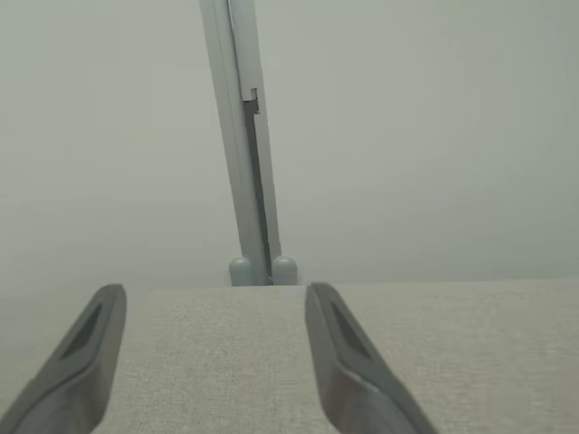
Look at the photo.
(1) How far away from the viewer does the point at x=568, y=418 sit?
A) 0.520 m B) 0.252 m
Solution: B
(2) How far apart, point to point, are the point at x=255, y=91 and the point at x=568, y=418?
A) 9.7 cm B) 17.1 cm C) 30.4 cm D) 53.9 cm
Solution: D
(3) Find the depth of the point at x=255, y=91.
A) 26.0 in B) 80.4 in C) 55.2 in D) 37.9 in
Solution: A
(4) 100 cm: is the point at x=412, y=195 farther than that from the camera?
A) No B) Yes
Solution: A
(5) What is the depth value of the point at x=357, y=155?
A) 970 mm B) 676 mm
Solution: B
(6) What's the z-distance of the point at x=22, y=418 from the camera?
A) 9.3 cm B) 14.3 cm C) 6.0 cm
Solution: C
